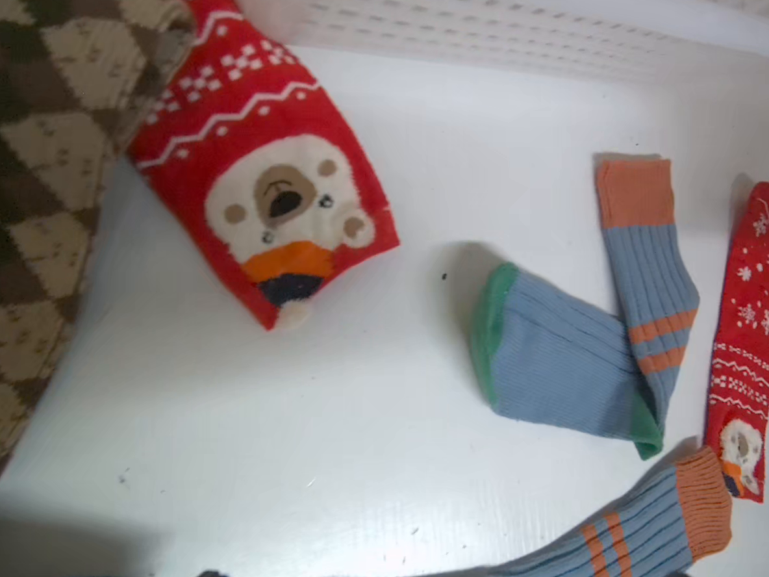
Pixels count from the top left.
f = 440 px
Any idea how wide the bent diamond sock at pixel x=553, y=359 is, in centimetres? 7.7
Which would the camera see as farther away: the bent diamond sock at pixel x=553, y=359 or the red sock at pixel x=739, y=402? red sock
